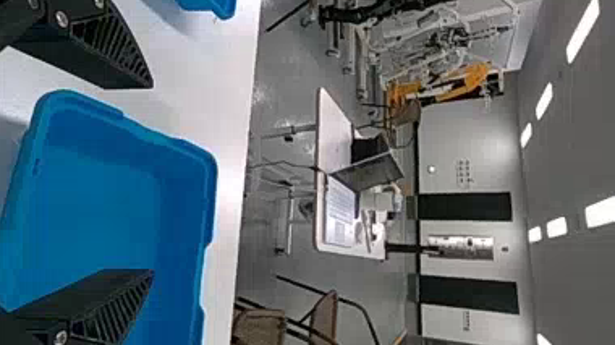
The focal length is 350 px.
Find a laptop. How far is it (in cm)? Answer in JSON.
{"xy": [377, 170], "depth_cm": 134.1}
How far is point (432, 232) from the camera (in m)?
7.619
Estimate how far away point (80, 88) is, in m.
0.393
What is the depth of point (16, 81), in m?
0.337
